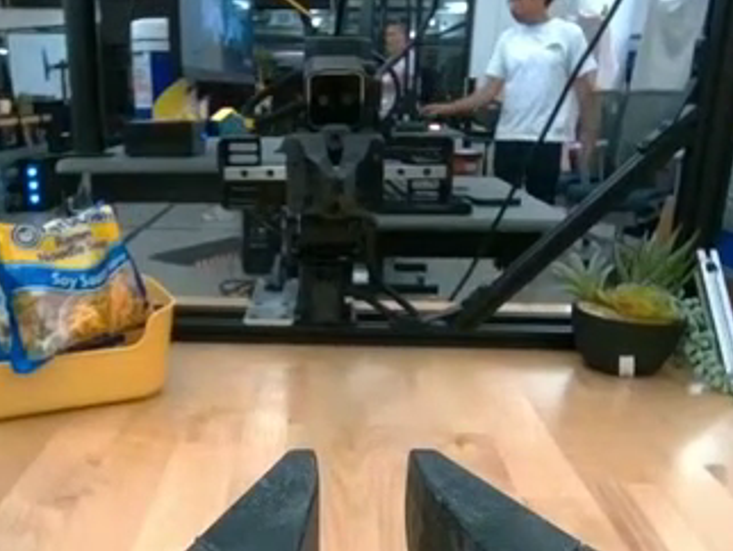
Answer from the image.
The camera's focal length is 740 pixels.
Question: is the yellow-and-blue noodle packet at (71, 283) over 15cm wide
Answer: no

Question: Give me the depth of the yellow-and-blue noodle packet at (71, 283).
Answer: 55.4cm

